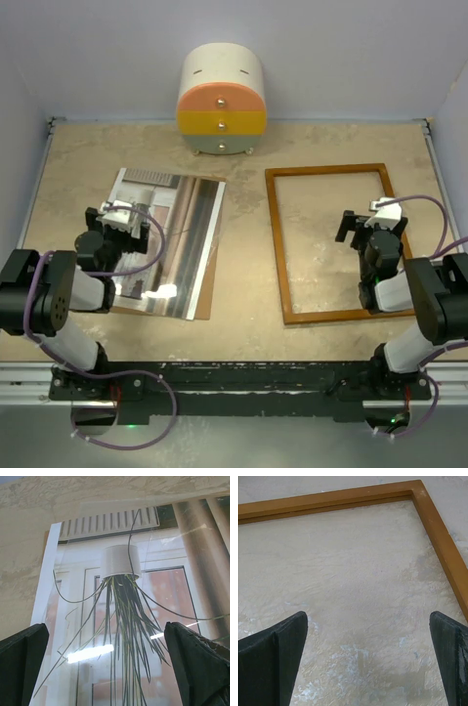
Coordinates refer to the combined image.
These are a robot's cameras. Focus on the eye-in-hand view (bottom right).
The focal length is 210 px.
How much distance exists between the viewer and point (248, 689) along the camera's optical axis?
81 millimetres

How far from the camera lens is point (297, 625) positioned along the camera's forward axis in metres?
0.131

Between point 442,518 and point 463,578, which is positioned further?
point 442,518

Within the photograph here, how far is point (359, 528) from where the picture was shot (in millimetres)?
274

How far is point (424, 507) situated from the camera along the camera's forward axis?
0.853 ft

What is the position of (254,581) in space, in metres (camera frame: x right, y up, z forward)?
(-0.112, 0.011, 0.246)

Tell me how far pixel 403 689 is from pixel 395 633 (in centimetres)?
5.2

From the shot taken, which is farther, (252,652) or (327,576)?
(327,576)

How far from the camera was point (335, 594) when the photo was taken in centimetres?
22.9

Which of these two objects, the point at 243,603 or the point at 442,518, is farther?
the point at 442,518

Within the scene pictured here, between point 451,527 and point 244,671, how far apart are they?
276mm

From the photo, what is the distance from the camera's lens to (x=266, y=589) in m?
0.240

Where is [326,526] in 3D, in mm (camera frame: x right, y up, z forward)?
(-35, 85, 280)

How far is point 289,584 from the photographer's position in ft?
0.790

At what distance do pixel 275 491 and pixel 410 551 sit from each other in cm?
22.3

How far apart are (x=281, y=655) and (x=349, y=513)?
23.0 centimetres

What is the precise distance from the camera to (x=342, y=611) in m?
0.219
